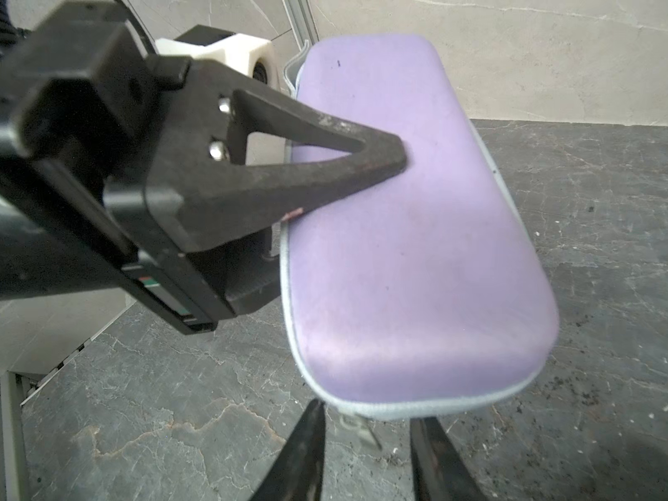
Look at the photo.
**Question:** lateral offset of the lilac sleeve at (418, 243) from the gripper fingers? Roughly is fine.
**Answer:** 14 millimeters to the right or so.

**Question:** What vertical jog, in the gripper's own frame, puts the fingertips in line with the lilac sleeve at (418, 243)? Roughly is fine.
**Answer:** Jog 50 millimeters up.

